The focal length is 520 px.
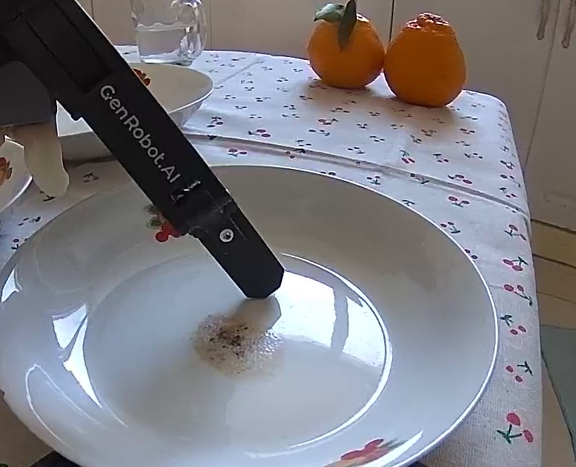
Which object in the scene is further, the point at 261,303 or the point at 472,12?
the point at 472,12

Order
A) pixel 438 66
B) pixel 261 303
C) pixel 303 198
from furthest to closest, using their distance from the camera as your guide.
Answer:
1. pixel 438 66
2. pixel 303 198
3. pixel 261 303

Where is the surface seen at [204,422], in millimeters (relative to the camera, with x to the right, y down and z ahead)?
(-24, 54, 143)

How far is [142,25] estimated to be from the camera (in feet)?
1.773

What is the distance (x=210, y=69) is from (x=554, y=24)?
34.82 inches

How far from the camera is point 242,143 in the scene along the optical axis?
1.226ft

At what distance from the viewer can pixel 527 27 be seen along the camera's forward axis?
1051 mm

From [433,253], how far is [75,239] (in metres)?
0.140

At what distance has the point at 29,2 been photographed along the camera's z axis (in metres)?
0.138

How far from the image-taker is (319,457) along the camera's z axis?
0.447ft

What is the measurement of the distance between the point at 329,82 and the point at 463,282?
376 mm

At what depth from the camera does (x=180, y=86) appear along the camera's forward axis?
0.423 metres

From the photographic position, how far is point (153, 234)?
20.9 cm

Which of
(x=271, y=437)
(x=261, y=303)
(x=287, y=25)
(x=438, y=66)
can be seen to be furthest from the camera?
(x=287, y=25)

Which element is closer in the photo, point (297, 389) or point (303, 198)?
point (297, 389)

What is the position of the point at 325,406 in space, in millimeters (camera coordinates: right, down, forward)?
(12, 52, 153)

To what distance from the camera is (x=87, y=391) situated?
14.5cm

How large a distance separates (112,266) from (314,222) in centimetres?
9.3

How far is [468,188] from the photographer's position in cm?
33.6

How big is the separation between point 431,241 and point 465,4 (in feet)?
3.528

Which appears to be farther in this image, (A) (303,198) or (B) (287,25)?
(B) (287,25)

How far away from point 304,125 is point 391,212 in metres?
0.205

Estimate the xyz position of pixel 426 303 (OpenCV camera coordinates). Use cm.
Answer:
(5.3, 2.5, 19.4)
